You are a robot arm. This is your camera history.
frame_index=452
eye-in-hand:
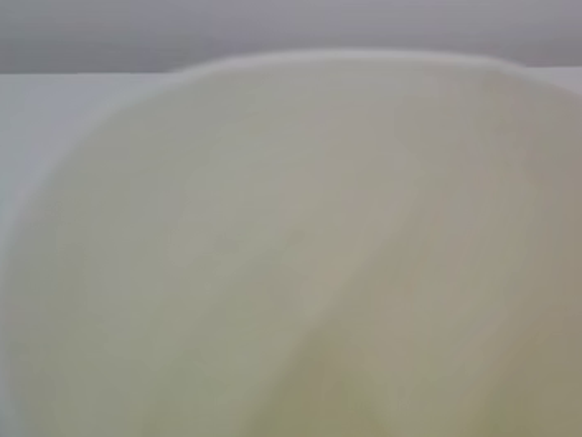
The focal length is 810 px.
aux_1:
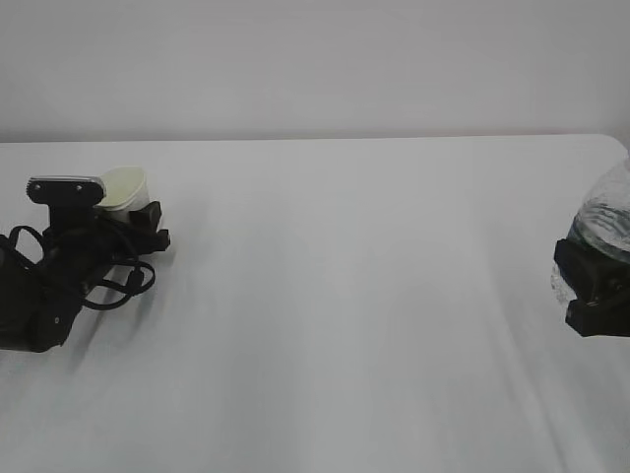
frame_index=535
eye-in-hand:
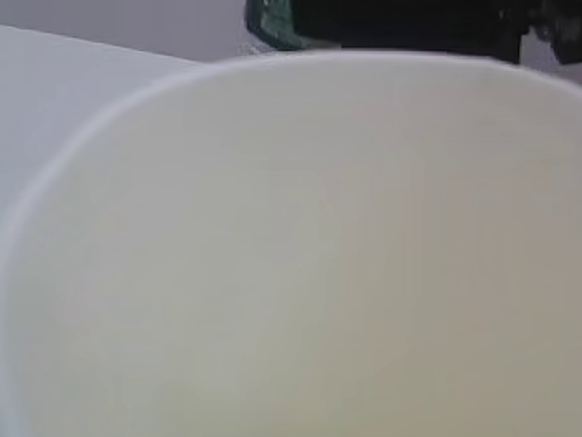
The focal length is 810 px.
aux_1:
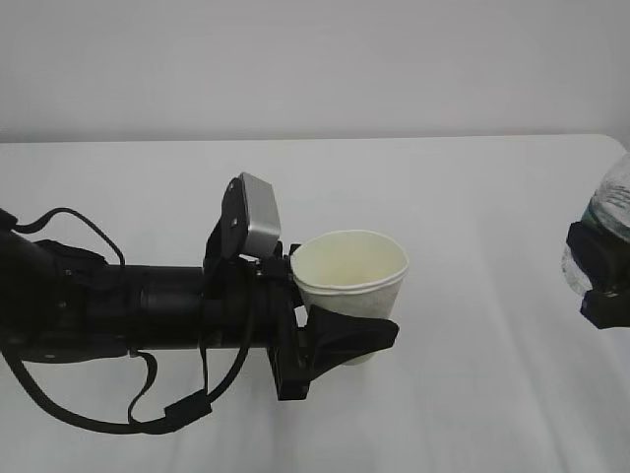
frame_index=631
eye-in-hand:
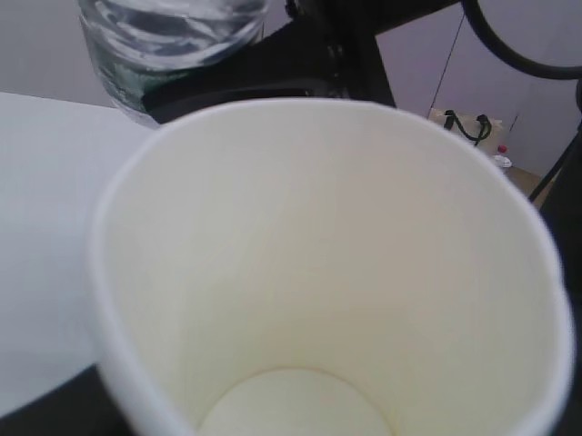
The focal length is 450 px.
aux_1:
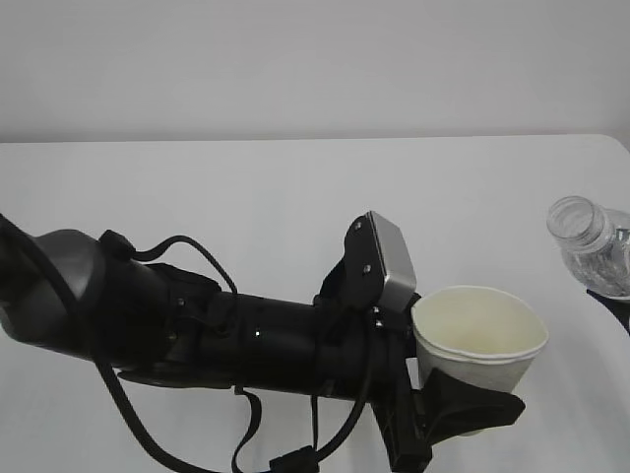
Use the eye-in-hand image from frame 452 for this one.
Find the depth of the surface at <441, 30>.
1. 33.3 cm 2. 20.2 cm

1

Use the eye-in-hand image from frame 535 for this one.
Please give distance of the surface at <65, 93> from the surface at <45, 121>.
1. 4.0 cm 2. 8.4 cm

1

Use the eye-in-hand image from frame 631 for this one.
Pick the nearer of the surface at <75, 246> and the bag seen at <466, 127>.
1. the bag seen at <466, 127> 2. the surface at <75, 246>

2

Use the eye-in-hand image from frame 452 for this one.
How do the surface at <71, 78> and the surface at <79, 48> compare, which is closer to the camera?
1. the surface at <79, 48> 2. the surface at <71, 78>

2

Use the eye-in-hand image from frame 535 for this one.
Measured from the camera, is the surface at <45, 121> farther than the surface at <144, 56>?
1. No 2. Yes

1

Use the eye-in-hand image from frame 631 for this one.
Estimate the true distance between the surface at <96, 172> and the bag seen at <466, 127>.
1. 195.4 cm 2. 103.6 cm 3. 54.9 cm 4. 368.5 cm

1

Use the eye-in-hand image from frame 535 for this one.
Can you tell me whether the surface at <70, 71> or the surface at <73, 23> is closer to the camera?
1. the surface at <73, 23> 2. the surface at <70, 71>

2

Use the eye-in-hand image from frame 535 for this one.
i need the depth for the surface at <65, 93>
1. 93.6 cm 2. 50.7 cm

2

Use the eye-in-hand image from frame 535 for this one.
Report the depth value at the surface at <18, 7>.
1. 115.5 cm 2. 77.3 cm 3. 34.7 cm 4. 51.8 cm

2

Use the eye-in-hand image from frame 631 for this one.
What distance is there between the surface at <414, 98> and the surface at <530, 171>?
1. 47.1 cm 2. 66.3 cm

2

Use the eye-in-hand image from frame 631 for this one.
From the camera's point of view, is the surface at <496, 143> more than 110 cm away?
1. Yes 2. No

1

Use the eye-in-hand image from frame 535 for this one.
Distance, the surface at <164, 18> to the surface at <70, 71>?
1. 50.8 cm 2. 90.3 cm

1

